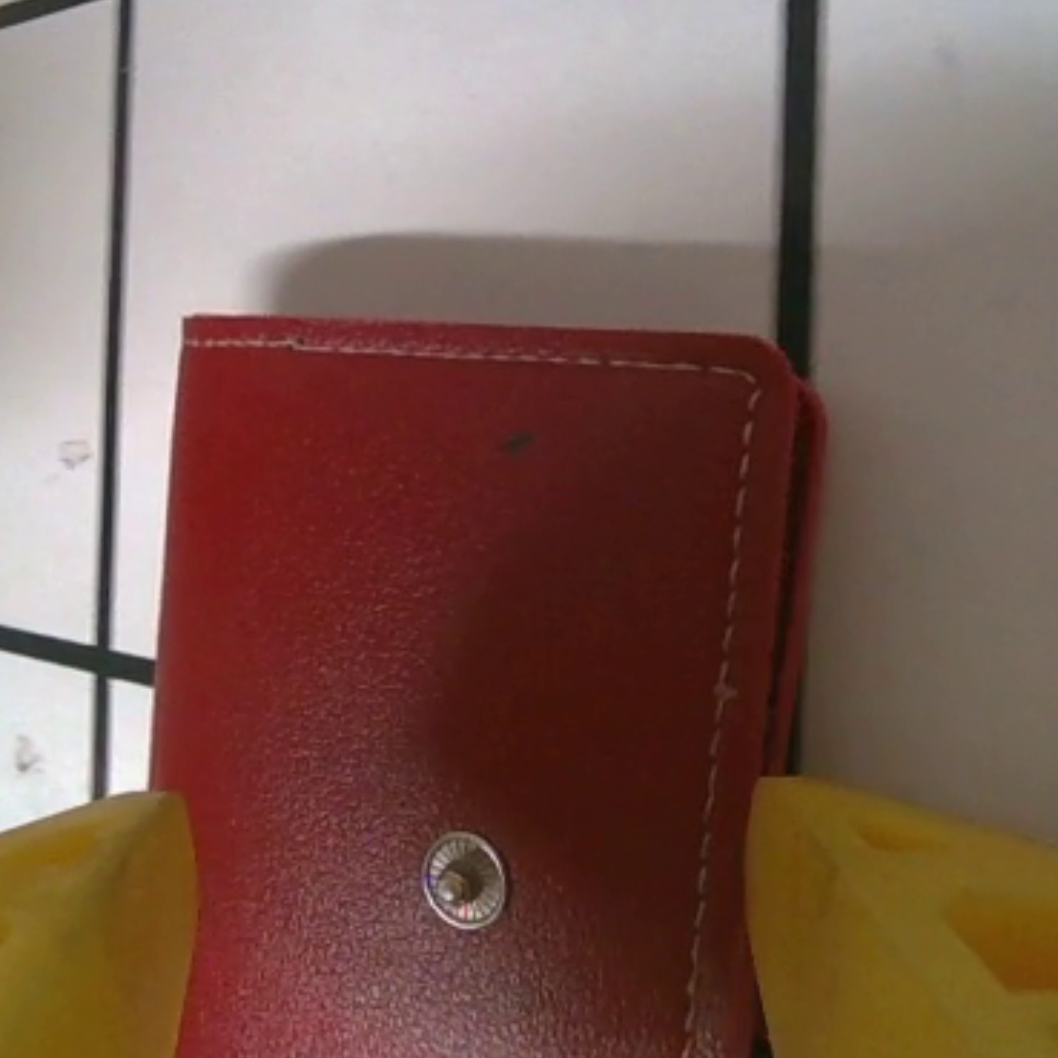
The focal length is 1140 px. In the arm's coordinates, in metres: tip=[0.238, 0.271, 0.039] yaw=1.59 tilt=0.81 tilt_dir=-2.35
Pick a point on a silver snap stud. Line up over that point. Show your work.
Silver snap stud: at (463, 881)
Spot straight below the gripper: (513, 826)
Gap right in the image ≈ -0.006 m
Gap up in the image ≈ -0.006 m
Image right, in the arm's axes = (cos(yaw), sin(yaw)) = (cos(1.59), sin(1.59)) = (-0.019, 1.000)
Image up, in the arm's axes = (-sin(yaw), cos(yaw)) = (-1.000, -0.019)
Move = gap right × image right + gap up × image up = -0.006 × (-0.019, 1.000) + (-0.006) × (-1.000, -0.019) = (0.006, -0.006) m
Goal = tip + move = (0.238, 0.271) + (0.006, -0.006) = (0.244, 0.265) m
Length of the move = √(0.006² + (-0.006)²) = 0.008 m
Lined up before the move (within 0.02 m)? 0.008 < 0.02, so yes
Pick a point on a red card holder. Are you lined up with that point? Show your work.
Red card holder: at (471, 589)
Spot straight below the gripper: (513, 826)
Gap right in the image ≈ -0.004 m
Gap up in the image ≈ 0.020 m
Image right, in the arm's axes = (cos(yaw), sin(yaw)) = (cos(1.59), sin(1.59)) = (-0.019, 1.000)
Image up, in the arm's axes = (-sin(yaw), cos(yaw)) = (-1.000, -0.019)
Move = gap right × image right + gap up × image up = -0.004 × (-0.019, 1.000) + 0.020 × (-1.000, -0.019) = (-0.020, -0.004) m
Goal = tip + move = (0.238, 0.271) + (-0.020, -0.004) = (0.218, 0.267) m
Length of the move = √((-0.020)² + (-0.004)²) = 0.02040 m
Lined up (within 0.02 m)? 0.02040 ≥ 0.02, so no
